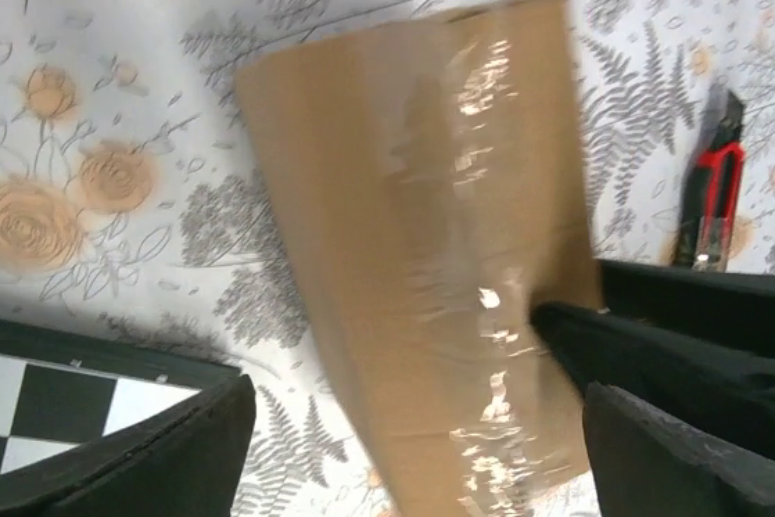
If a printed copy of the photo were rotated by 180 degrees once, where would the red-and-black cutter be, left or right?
left
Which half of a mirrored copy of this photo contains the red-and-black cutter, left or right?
left
